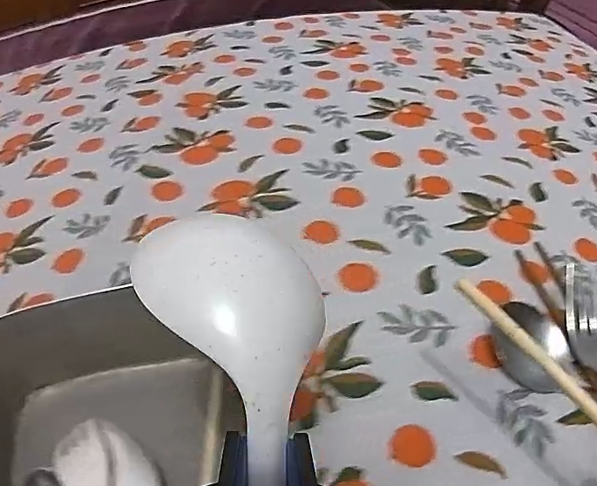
The distance between the lens and point (480, 49) is 55 cm.
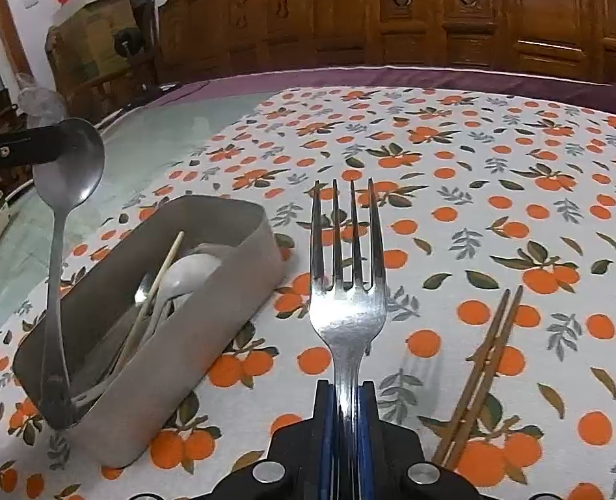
The distance between the lens and point (391, 405) is 20 cm.
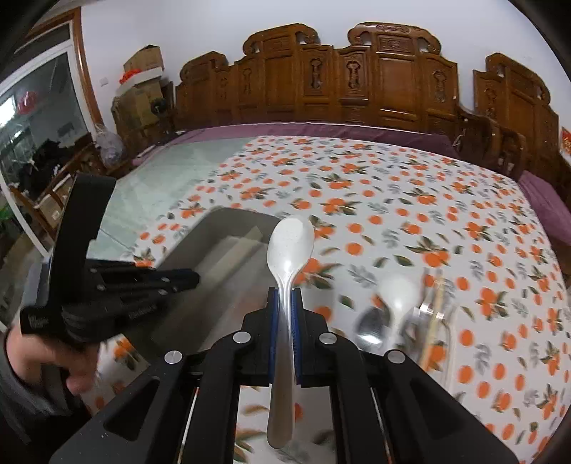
The distance between the lens and point (176, 213) is 41 cm.
